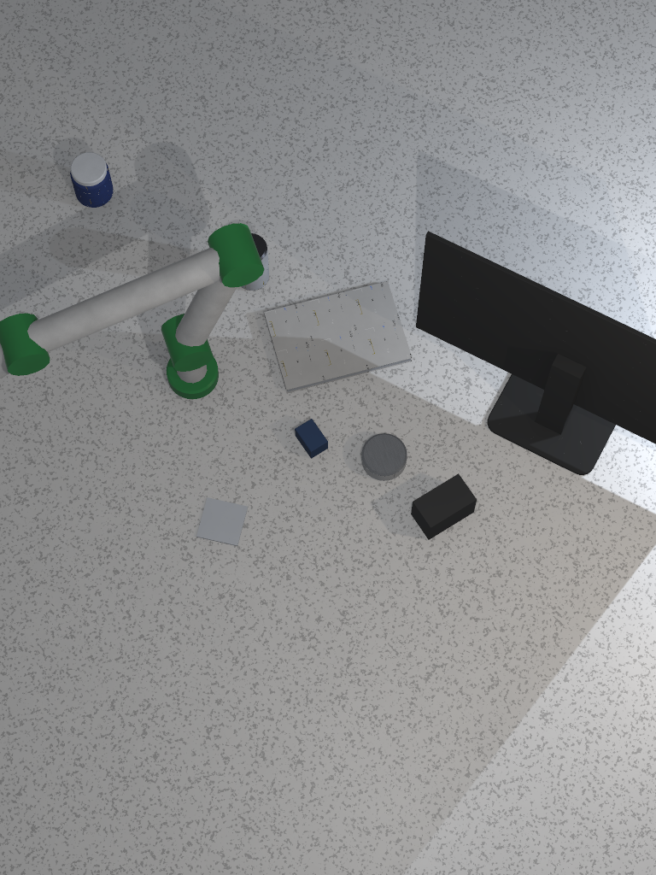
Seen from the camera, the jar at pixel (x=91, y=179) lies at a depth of 11.1 ft.
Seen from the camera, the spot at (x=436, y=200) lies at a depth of 11.4 ft.
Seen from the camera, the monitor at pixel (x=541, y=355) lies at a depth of 10.1 ft.
